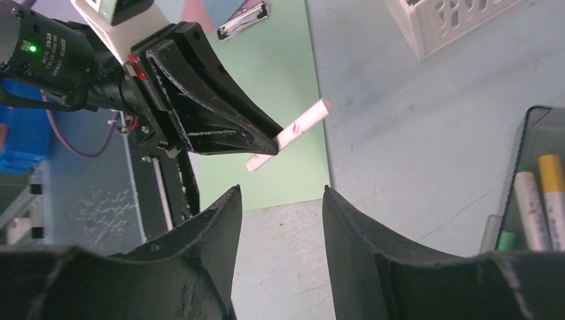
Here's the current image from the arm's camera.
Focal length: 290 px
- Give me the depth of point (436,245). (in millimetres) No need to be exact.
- The camera sees point (436,245) at a depth of 275 mm.
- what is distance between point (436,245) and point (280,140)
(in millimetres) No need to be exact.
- Point (280,140) lies at a distance from point (436,245) of about 182 mm.
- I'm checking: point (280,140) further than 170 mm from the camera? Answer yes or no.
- yes
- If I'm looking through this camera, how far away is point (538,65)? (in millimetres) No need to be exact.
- The depth at point (538,65) is 255 mm.
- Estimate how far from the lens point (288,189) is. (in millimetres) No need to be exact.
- The distance between the lens and point (288,189) is 370 mm.
